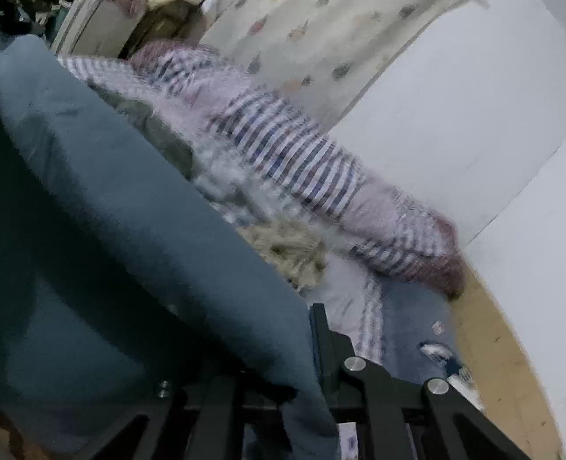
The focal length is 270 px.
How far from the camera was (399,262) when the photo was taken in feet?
3.450

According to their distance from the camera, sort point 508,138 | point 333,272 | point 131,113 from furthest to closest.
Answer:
point 508,138, point 333,272, point 131,113

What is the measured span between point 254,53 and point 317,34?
38.2 centimetres

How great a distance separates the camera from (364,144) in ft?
4.543

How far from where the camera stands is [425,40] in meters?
1.075

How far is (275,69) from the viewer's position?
4.487 feet

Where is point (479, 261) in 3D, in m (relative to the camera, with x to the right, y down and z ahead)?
(1.071, 0.160, 1.178)

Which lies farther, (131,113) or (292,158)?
(292,158)

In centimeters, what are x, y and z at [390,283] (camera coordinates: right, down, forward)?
(47.8, 23.4, 111.5)

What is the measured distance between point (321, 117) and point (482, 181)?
1023 millimetres

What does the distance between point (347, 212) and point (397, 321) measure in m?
0.461

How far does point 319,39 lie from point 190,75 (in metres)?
0.775

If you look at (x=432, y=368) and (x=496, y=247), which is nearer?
(x=432, y=368)

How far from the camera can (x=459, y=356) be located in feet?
2.420

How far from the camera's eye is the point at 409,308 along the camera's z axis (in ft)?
3.023

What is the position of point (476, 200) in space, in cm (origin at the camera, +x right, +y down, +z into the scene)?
(114.3, -19.2, 129.2)

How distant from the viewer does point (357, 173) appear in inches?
44.64

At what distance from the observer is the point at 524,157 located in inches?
43.23

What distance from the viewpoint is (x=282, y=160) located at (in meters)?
1.039

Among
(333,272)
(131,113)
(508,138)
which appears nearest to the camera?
(131,113)

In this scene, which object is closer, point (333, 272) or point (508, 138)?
point (333, 272)

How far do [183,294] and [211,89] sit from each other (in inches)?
44.32

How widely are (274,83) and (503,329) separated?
5.427 feet
